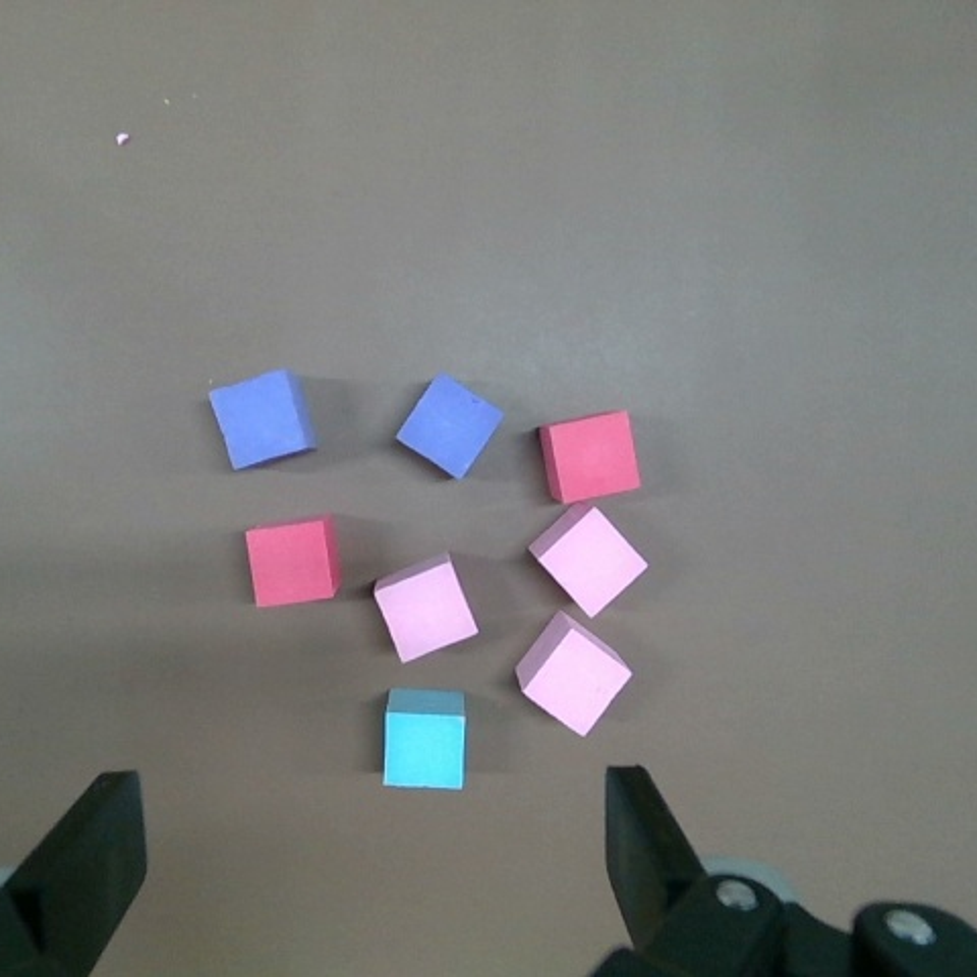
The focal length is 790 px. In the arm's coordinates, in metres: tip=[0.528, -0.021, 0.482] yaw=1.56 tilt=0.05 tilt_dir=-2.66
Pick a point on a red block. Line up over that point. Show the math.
Red block: pixel (290, 554)
Where the gripper would land: (424, 523)
Error right in the image ≈ -0.100 m
Error up in the image ≈ -0.016 m
Image right, in the arm's axes = (cos(yaw), sin(yaw)) = (cos(1.56), sin(1.56)) = (0.011, 1.000)
Image up, in the arm's axes = (-sin(yaw), cos(yaw)) = (-1.000, 0.011)
Move = error right * image right + error up * image up = -0.100 * (0.011, 1.000) + (-0.016) * (-1.000, 0.011) = (0.015, -0.100) m
Goal = tip + move = (0.528, -0.021) + (0.015, -0.100) = (0.543, -0.121) m
Length of the move = sqrt(0.015^2 + (-0.100)^2) = 0.101 m
Lined up before moving (within 0.02 m)? 0.101 >= 0.02, so no
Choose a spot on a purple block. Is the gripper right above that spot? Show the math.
Purple block: pixel (583, 550)
Where the gripper would land: (424, 523)
Error right in the image ≈ 0.120 m
Error up in the image ≈ -0.015 m
Image right, in the arm's axes = (cos(yaw), sin(yaw)) = (cos(1.56), sin(1.56)) = (0.011, 1.000)
Image up, in the arm's axes = (-sin(yaw), cos(yaw)) = (-1.000, 0.011)
Move = error right * image right + error up * image up = 0.120 * (0.011, 1.000) + (-0.015) * (-1.000, 0.011) = (0.016, 0.120) m
Goal = tip + move = (0.528, -0.021) + (0.016, 0.120) = (0.544, 0.099) m
Length of the move = sqrt(0.016^2 + 0.120^2) = 0.121 m
Lined up (within 0.02 m)? 0.121 >= 0.02, so no
